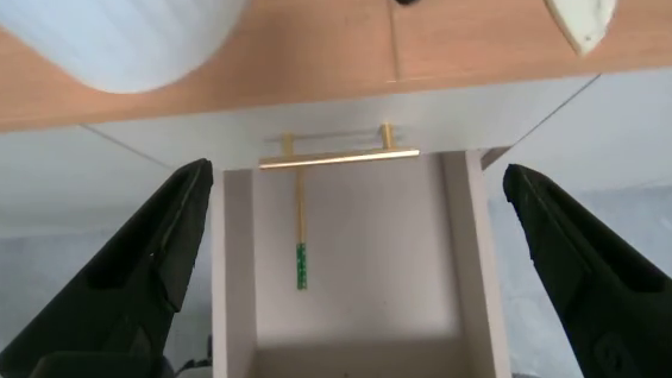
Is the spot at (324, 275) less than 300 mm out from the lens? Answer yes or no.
no
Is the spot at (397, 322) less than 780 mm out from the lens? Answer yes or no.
yes
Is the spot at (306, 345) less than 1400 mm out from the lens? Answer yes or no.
yes
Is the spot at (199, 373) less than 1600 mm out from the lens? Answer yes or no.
yes
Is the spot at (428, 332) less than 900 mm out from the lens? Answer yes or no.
yes
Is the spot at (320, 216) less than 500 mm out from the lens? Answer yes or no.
no
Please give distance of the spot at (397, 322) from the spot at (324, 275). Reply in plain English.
Around 133 mm, point to point.
